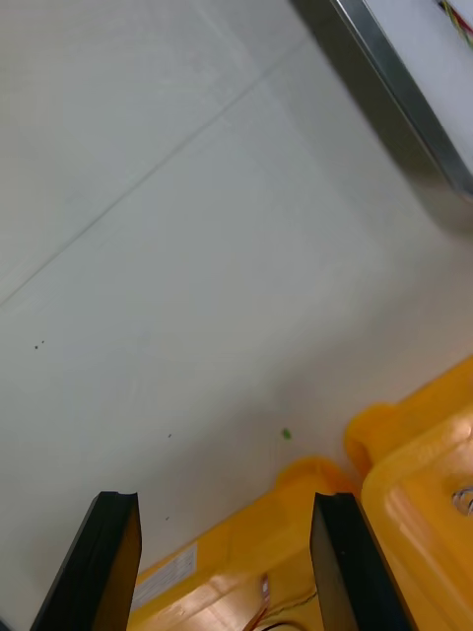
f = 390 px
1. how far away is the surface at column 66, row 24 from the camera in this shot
9 inches
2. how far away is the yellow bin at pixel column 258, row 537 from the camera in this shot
9 inches
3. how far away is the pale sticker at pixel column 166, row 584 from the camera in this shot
10 inches
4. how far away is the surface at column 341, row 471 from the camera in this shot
11 inches
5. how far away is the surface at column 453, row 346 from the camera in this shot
10 inches
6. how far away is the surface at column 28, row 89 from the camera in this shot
9 inches
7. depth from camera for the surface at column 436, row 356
10 inches
